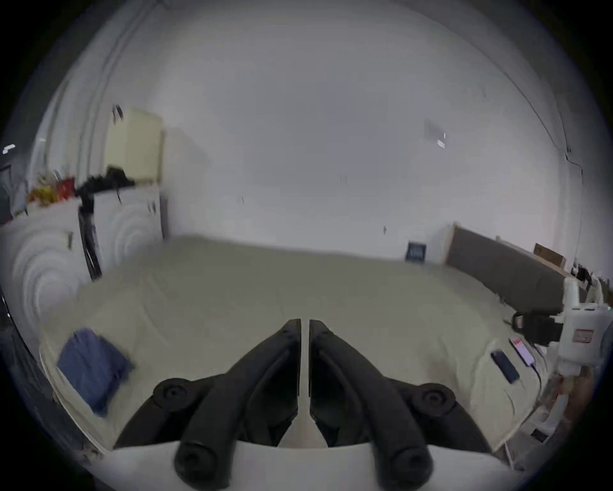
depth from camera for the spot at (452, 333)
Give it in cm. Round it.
The depth is 44cm.
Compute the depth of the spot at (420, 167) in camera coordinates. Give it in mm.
It's roughly 1031mm from the lens.
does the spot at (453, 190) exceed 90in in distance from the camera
no
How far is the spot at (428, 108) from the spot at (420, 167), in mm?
My estimate is 520mm.
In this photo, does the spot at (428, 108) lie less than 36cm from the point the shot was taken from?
no
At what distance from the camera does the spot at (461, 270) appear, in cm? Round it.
Approximately 95cm.
